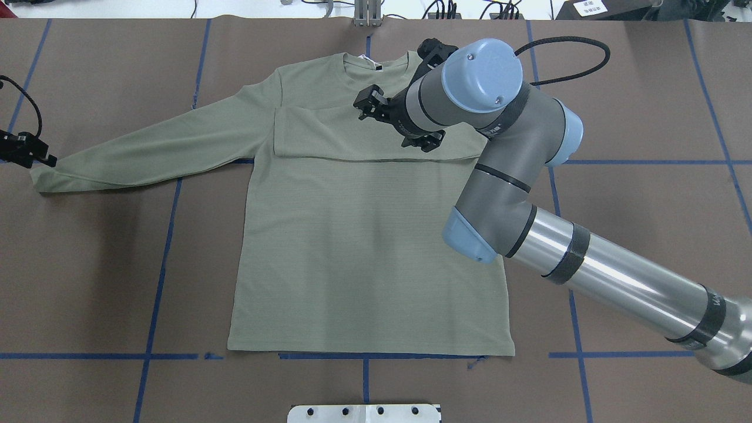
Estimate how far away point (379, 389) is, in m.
0.737
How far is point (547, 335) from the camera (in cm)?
77.3
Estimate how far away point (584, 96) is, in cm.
96.9
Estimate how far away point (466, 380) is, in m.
0.745
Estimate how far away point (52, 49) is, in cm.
99.6
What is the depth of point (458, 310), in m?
0.786
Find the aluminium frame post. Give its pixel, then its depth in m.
(367, 13), 0.991 m
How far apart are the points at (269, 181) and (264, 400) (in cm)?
42.8
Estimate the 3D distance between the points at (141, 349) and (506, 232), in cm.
68.6
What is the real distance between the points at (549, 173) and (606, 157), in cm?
13.7
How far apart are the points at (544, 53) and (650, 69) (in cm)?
25.3
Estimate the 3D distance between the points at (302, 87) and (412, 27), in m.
0.320
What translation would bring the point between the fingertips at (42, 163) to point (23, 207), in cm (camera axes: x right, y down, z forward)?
-4.9, 9.1, 1.2
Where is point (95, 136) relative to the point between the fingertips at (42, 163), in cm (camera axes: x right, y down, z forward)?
5.8, -6.9, 7.4
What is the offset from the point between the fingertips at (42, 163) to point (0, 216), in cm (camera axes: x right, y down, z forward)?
-8.4, 10.9, -0.2
